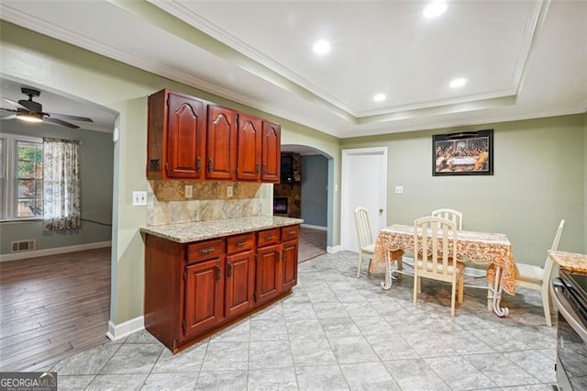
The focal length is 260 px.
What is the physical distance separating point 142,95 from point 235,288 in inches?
78.8

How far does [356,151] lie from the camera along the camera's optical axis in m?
5.35

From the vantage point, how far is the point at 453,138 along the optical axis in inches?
170

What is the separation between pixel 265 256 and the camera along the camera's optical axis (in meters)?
2.75

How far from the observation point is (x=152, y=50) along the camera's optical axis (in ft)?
7.16

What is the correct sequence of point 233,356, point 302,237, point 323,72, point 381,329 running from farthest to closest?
point 302,237, point 323,72, point 381,329, point 233,356

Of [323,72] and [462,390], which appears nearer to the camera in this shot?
[462,390]

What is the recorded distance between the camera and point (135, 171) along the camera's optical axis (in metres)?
2.36

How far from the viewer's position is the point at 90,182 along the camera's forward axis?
5.38m

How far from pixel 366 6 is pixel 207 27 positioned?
4.14 ft

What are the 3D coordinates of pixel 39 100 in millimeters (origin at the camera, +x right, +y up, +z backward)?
(-3686, 1380, -3727)

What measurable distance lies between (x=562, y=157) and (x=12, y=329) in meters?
6.70

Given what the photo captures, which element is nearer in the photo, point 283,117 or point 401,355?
point 401,355

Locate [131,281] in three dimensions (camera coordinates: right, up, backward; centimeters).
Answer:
(-148, -78, -234)

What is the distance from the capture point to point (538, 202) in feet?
12.2

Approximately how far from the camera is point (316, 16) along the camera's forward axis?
198 centimetres

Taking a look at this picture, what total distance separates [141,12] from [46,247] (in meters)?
5.28

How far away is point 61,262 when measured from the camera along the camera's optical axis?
441cm

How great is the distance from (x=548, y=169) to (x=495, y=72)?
1.89m

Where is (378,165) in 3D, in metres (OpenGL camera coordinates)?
(1.71, 0.60, -5.18)

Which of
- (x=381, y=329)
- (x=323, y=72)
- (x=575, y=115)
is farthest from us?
(x=575, y=115)

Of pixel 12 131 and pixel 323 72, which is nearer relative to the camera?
pixel 323 72

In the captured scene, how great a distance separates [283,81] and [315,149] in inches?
76.1
